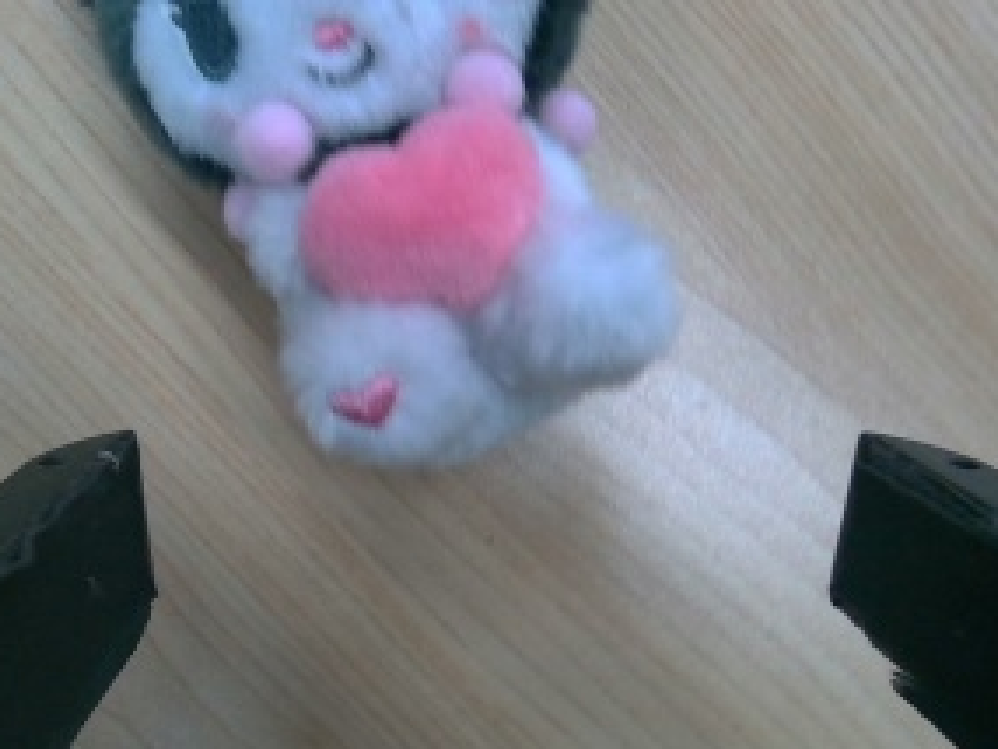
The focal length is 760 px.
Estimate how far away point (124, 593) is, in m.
0.083
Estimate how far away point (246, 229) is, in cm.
10.9
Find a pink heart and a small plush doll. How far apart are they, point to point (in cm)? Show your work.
Pink heart: at (421, 211), depth ≈ 9.2 cm
Small plush doll: at (379, 120), depth ≈ 10.0 cm
Difference across the image ≈ 1.5 cm
Depth difference = 10.0 - 9.2 = 0.8 cm
Straight-line distance = √(difference across the image² + depth difference²) = √(1.5² + 0.8²) = 1.7 cm
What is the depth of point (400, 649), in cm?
14.1
